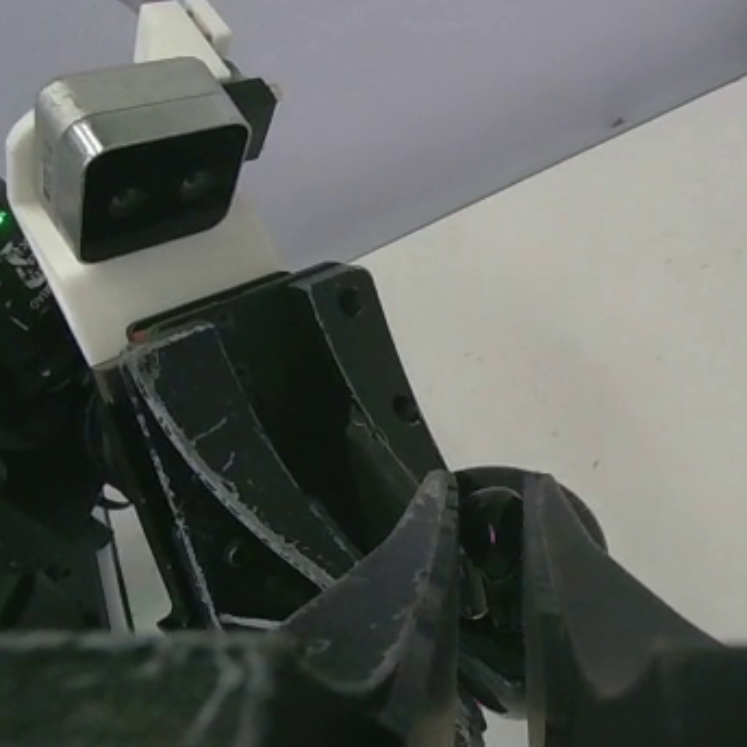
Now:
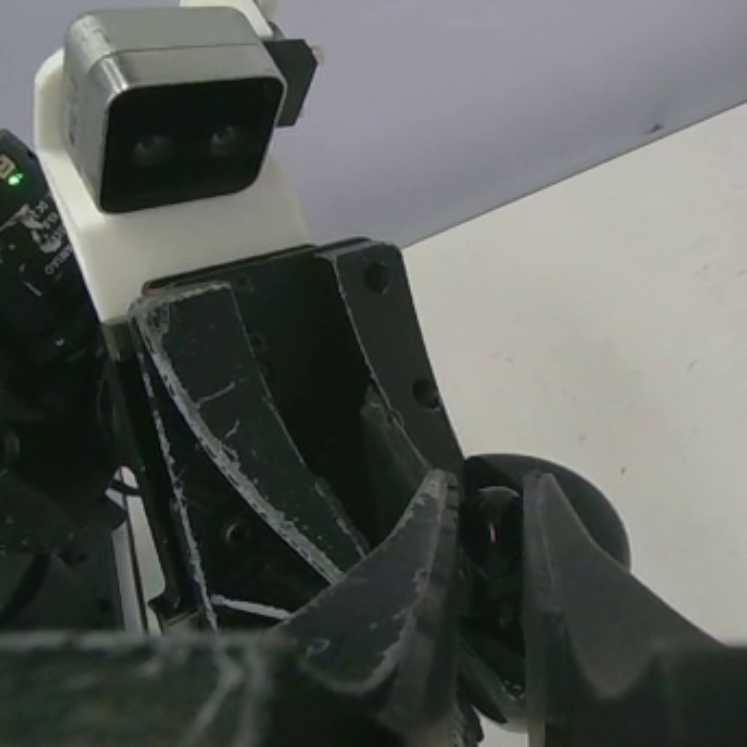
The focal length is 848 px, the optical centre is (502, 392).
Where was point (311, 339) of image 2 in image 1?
[282, 361]
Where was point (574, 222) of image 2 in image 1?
[539, 220]
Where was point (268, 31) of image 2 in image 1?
[226, 72]
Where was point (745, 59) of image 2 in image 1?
[703, 51]
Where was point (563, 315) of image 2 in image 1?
[532, 314]
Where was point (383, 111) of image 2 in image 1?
[345, 116]
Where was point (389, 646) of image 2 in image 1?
on the gripper
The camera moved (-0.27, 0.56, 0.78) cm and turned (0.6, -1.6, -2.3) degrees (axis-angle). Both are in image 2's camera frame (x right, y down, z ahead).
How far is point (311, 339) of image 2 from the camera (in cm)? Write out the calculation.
Same point in image 1: (282, 361)
Lens distortion: small
With the camera's turn undone = (282, 361) rotated by (-0.6, 1.6, 2.3) degrees = (308, 362)
Disparity in y = 362 − 339 = 23 px
Pixels from centre = 362 − 392 = -30 px
Depth = (focal length × move down − pixels from centre × move ahead) / disparity = (848 × 0.56 − (-30) × 0.78) / 23 = (474.88 − (-23.4)) / 23 = 498.28 / 23 = 21.7 cm
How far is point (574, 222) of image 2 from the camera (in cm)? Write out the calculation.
Same point in image 1: (539, 220)
Lens distortion: small
With the camera's turn undone = (539, 220) rotated by (-0.6, 1.6, 2.3) degrees = (569, 231)
Disparity in y = 231 − 222 = 9 px, too small to triangulate
Depth by eye ≈ 65.1 cm
